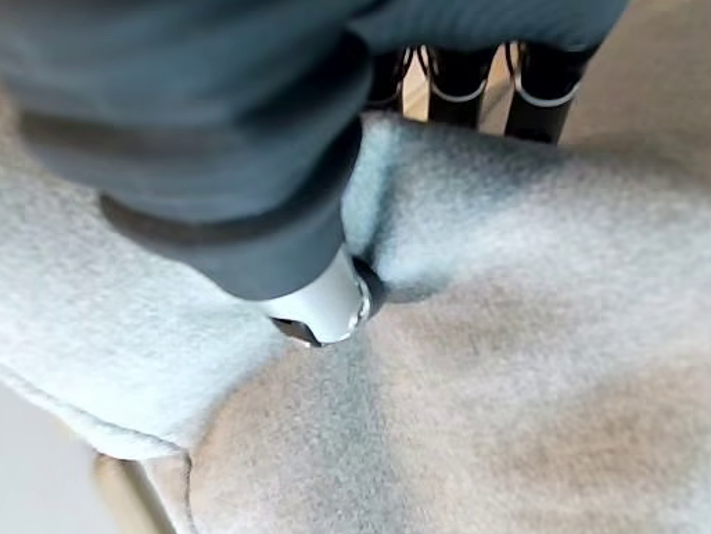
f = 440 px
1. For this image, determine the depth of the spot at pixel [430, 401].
125 mm
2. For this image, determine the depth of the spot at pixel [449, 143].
106 mm
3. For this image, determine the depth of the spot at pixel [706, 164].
122 mm
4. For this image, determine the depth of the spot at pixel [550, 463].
114 mm
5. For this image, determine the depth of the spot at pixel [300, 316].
97 mm
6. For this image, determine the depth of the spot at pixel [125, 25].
41 mm
